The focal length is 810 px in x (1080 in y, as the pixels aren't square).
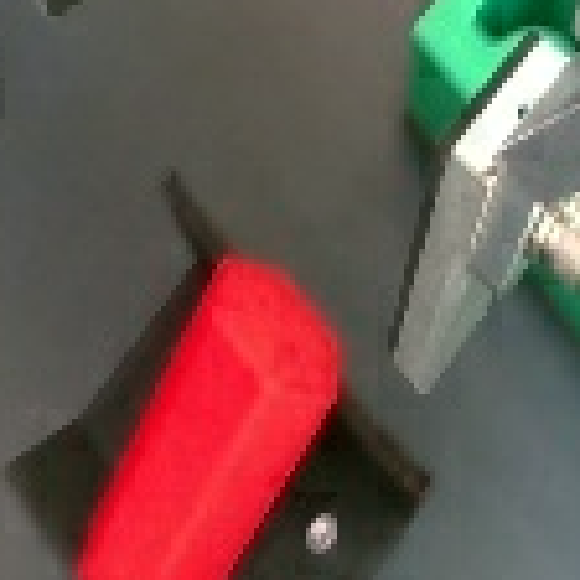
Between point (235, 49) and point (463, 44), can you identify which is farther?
point (235, 49)

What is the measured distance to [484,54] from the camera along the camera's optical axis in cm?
30.9

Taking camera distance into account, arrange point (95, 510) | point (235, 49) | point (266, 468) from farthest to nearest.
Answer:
point (235, 49) > point (95, 510) > point (266, 468)

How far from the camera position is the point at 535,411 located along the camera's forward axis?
329mm

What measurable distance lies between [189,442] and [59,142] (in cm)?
16.7

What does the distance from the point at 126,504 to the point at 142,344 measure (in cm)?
8.2

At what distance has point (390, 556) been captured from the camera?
1.051 feet

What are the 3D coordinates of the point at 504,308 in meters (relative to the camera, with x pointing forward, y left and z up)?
(0.338, -0.086, -0.005)

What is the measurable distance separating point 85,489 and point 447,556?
0.142 m

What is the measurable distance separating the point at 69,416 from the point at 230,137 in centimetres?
11.7

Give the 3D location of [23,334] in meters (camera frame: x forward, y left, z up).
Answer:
(0.352, 0.119, -0.015)

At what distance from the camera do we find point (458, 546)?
0.320 metres

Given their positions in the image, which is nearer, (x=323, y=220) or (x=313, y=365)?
(x=313, y=365)

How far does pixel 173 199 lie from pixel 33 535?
0.431ft

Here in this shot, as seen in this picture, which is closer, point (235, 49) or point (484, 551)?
point (484, 551)

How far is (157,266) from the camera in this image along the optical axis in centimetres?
35.4

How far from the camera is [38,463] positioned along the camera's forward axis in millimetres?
309

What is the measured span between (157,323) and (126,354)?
17 mm

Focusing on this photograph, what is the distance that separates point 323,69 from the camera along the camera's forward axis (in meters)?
0.368

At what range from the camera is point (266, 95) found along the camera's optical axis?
0.368 m

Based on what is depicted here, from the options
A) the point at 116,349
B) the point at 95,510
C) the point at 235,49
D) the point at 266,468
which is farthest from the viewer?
the point at 235,49

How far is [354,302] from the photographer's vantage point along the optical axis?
34.4 centimetres

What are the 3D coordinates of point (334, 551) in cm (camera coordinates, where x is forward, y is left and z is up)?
(31.6, -1.6, -7.6)
